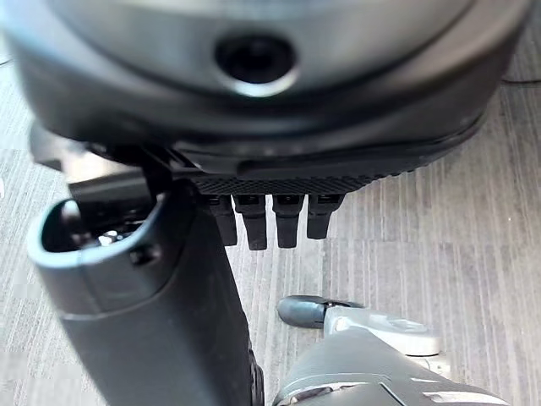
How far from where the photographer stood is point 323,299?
53.9 centimetres

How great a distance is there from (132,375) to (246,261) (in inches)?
21.66

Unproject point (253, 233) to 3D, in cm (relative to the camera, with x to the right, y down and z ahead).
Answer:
(-1.0, 1.3, 15.9)

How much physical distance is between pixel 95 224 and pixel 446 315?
69.2cm

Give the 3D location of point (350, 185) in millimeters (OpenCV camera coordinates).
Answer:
(28, -9, 87)

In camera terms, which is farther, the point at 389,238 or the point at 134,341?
the point at 389,238

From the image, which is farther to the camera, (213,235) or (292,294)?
(292,294)

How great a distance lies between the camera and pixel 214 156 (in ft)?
0.202

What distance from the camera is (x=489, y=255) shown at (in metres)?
0.576

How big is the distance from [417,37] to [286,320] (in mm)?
572

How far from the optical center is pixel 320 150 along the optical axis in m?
0.062

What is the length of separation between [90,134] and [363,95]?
58 mm

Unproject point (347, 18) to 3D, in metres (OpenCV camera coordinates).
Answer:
(0.013, -0.032, 0.042)

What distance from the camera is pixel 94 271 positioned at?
52mm

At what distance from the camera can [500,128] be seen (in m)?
0.635

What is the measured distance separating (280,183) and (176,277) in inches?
1.69

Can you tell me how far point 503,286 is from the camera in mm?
563

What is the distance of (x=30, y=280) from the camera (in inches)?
25.29

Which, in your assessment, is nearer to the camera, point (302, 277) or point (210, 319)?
point (210, 319)

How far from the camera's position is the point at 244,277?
1.980 feet

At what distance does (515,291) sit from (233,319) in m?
0.749
